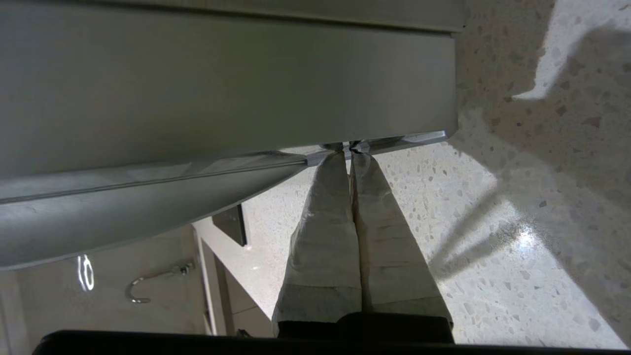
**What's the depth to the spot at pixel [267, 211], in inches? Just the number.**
14.3

